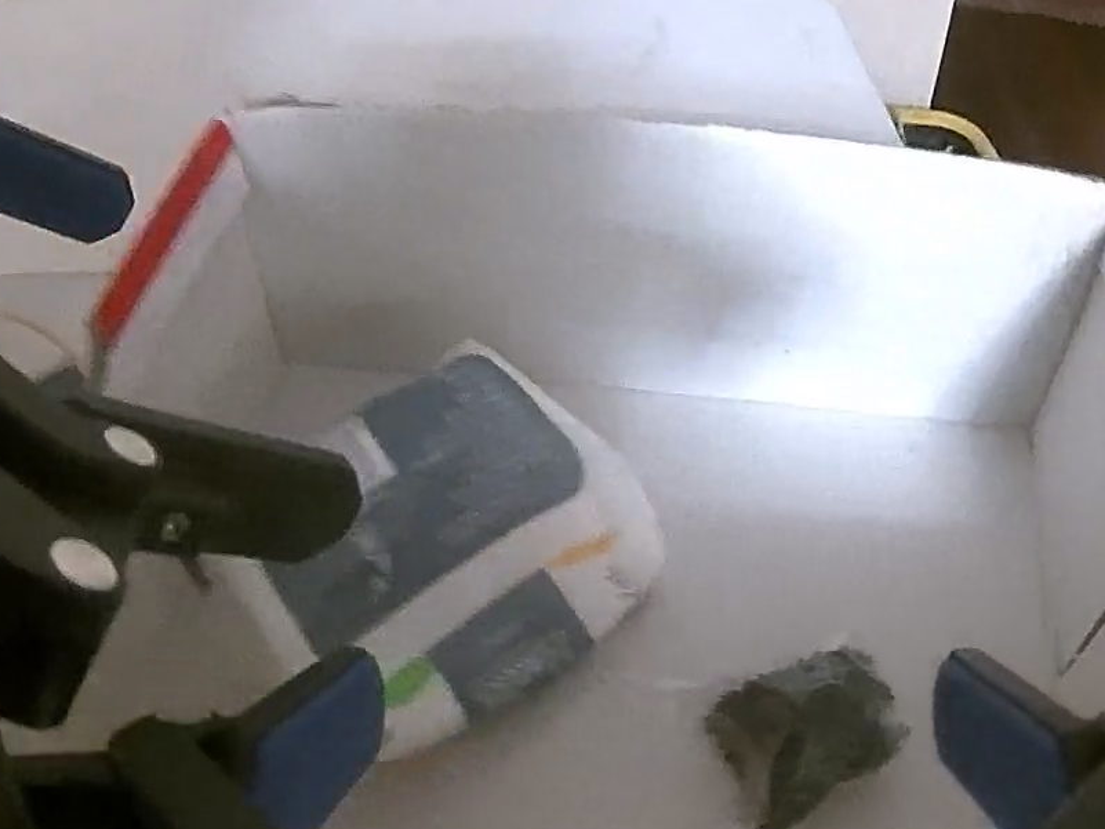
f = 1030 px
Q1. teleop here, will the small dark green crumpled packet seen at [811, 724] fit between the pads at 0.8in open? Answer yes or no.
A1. No.

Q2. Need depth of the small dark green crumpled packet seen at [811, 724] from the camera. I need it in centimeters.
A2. Roughly 24.6cm.

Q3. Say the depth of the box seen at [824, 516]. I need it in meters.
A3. Roughly 0.316m.

